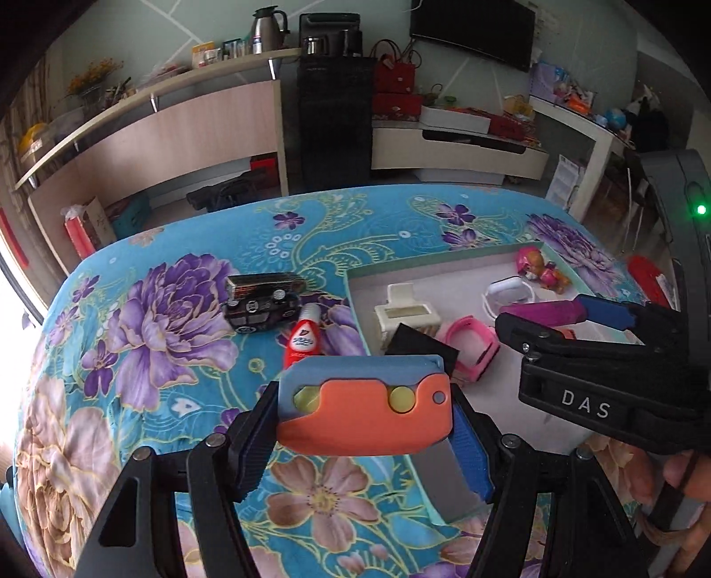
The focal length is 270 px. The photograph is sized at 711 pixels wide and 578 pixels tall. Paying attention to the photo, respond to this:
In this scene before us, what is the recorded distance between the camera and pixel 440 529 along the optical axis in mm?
139

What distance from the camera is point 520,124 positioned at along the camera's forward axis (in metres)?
1.27

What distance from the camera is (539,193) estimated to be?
1580 mm

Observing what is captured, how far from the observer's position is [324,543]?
0.13 metres

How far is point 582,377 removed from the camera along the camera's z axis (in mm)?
76

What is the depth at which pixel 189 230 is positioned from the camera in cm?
34.7

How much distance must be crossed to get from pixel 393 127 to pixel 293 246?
1.15 metres

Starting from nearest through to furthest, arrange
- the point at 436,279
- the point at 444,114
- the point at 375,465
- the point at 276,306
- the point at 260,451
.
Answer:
the point at 260,451 < the point at 375,465 < the point at 276,306 < the point at 436,279 < the point at 444,114

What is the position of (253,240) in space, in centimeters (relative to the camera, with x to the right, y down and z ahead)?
(-13.8, -9.4, 32.4)

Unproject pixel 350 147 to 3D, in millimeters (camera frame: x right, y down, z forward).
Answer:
(-47, -775, 1104)

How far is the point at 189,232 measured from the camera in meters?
0.34

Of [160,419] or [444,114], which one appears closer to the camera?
[160,419]

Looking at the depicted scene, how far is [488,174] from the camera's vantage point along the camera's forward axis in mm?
1458

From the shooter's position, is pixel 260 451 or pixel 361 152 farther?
pixel 361 152

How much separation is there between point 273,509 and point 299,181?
1.44 meters

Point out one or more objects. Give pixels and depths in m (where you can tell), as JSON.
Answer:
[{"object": "tray", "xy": [444, 262], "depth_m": 0.288}, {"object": "pink band", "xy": [472, 346]}]

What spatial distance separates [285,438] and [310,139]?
4.137 ft

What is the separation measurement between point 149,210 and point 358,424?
1838 millimetres
